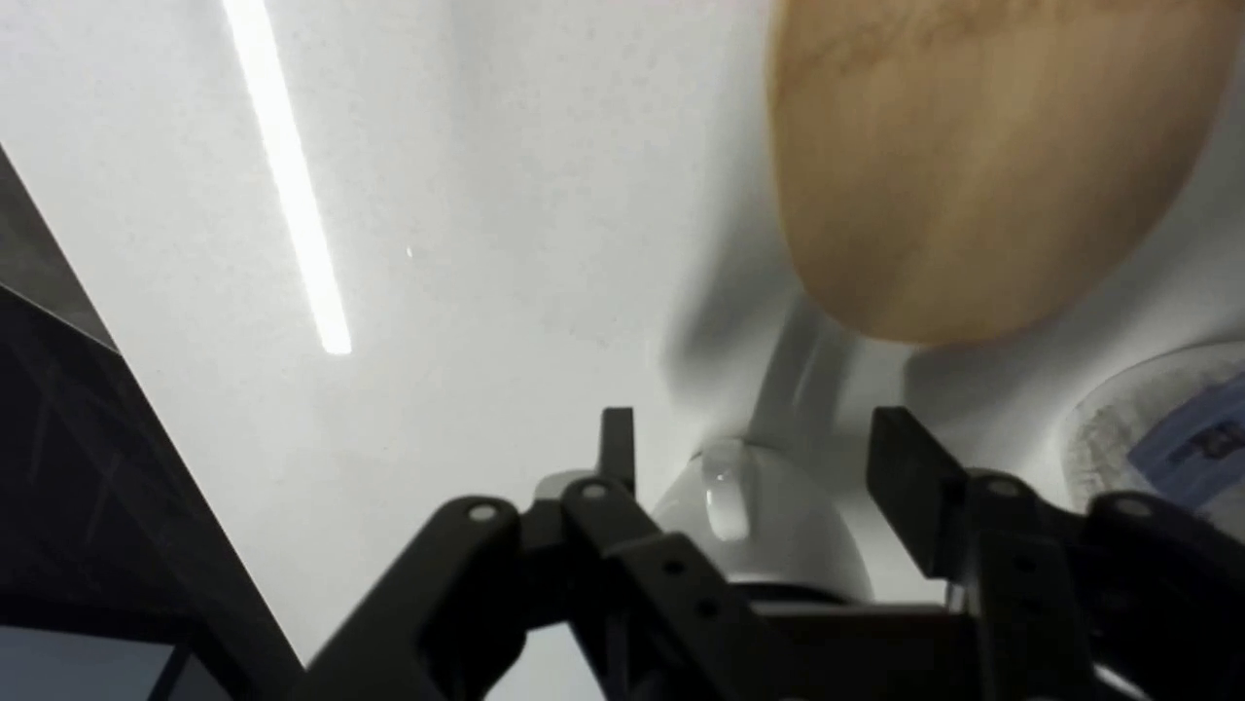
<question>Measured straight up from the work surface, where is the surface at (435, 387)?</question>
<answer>0.0 inches</answer>
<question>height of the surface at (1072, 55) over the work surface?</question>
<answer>1.2 inches</answer>
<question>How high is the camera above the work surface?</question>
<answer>5.0 inches</answer>
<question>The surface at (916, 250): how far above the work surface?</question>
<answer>1.2 inches</answer>
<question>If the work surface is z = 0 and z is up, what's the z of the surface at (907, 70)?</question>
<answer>1.2 inches</answer>
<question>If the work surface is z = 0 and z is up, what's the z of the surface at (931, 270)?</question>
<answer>1.2 inches</answer>
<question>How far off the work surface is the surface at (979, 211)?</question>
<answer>1.2 inches</answer>
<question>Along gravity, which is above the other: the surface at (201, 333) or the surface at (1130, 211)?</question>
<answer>the surface at (1130, 211)</answer>
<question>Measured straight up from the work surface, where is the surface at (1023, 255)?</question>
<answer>1.2 inches</answer>
